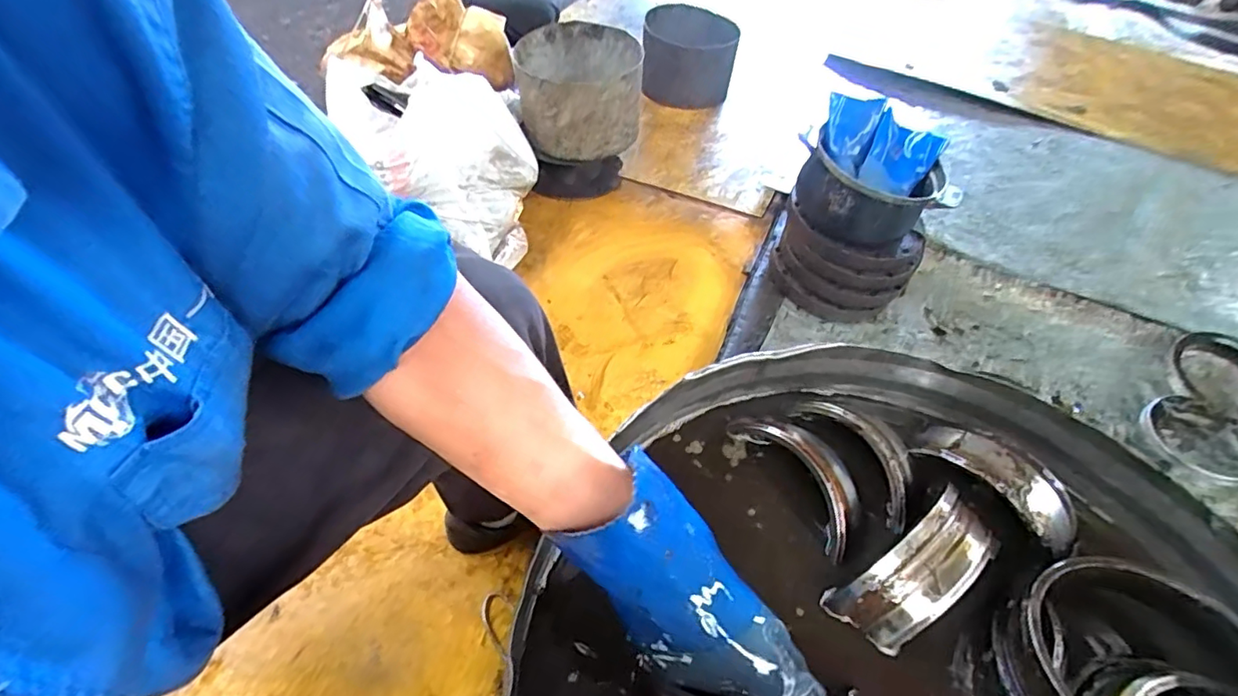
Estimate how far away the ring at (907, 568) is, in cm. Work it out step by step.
Edge pixels: (851, 626), (978, 516)
True size ≈ 13.2 cm
Apparent size = √((978 − 851)² + (626 − 516)²) = 168 px
Focal length ≈ 570 px
Distance = focal length × true size / apparent size = 570 × 13.2 / 168 = 44.8 cm
